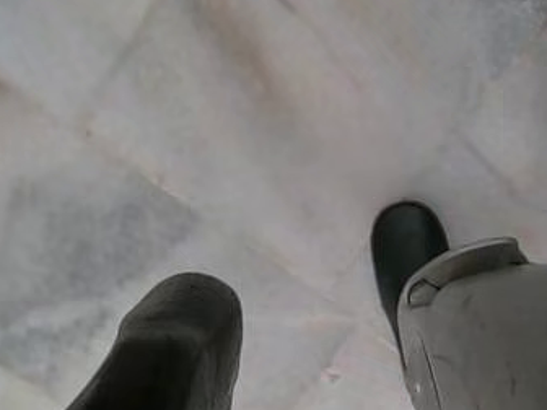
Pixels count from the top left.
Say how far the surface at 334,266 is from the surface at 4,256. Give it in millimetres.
302mm.

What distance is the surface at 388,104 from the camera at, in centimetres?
56.9cm.

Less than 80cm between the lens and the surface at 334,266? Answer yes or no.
Yes.

